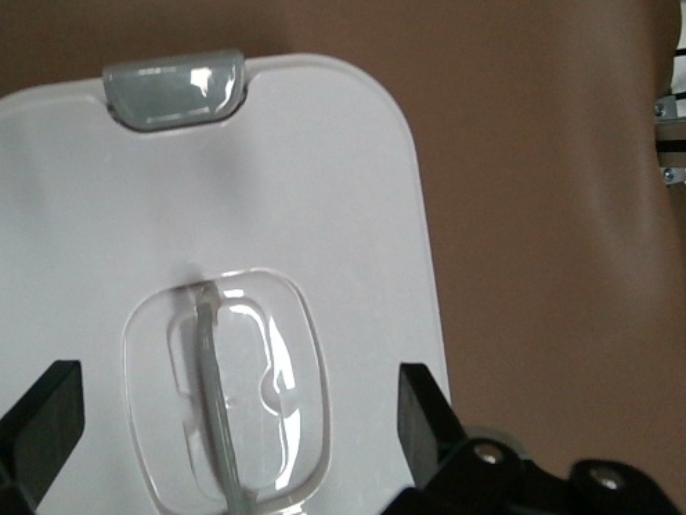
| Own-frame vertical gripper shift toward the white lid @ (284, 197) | up |
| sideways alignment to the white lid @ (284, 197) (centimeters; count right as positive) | 1.5 |
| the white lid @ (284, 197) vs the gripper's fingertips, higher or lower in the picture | higher |
